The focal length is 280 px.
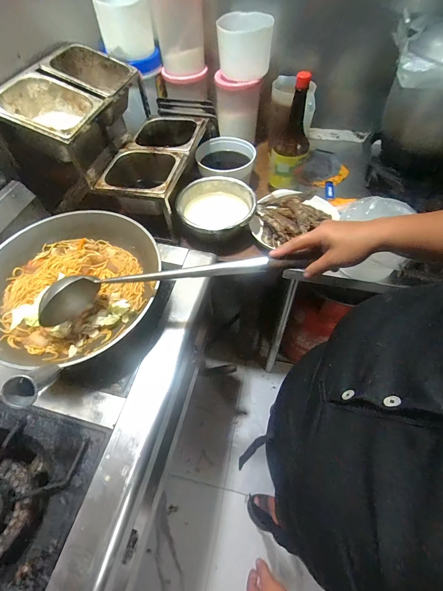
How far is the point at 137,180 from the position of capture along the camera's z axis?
2.463 ft

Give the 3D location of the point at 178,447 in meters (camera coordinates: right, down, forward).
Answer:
(-0.173, 0.615, 1.137)

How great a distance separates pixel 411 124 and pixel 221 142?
48.7cm

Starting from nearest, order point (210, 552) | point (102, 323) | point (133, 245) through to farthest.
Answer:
1. point (102, 323)
2. point (133, 245)
3. point (210, 552)

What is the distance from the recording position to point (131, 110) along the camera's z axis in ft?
3.02

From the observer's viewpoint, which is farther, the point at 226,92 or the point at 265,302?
the point at 265,302

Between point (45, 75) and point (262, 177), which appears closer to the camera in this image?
point (45, 75)

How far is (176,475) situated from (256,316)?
72.3 cm

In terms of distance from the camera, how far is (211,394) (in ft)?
4.10

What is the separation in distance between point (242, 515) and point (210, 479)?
171 millimetres

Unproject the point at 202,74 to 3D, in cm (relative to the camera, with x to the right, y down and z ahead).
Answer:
(-5.7, -65.5, 83.2)

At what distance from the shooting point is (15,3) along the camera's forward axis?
735 mm

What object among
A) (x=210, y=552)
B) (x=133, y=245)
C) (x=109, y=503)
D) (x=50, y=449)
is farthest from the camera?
(x=210, y=552)

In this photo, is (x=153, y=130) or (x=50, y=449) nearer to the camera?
(x=50, y=449)

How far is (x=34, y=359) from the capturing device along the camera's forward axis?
48.5 centimetres

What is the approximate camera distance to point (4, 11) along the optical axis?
74.0cm

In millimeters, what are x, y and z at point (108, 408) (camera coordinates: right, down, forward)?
(-190, 191, 472)

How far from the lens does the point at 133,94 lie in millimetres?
858

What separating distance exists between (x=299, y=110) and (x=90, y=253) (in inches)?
24.37

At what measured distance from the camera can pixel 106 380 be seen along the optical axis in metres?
0.49

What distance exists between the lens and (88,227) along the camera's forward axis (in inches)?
24.92

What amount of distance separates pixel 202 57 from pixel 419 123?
0.66m

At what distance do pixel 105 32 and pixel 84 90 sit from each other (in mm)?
344
